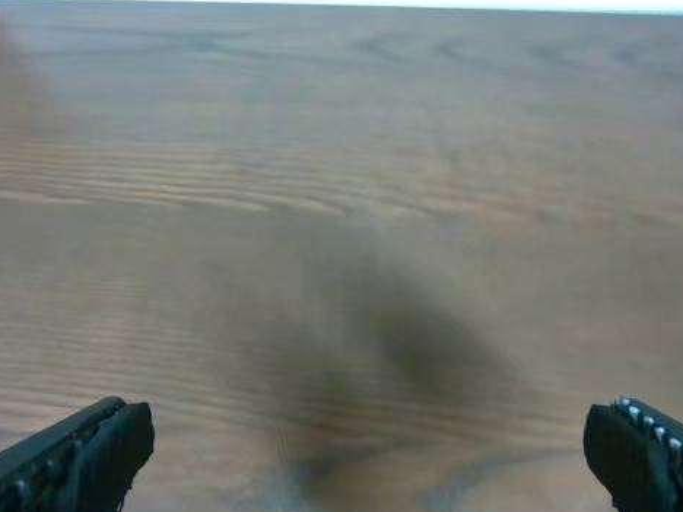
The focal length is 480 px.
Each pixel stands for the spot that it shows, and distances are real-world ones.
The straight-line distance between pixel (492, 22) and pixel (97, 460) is 62 cm.
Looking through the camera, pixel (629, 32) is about 54 cm away.
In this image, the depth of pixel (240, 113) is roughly 49 cm.
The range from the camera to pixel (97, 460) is 9 cm.
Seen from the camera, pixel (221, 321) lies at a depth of 35 cm.
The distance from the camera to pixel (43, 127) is 49 cm.
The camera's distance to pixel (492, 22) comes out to 56 cm.
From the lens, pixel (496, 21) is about 56 cm away.
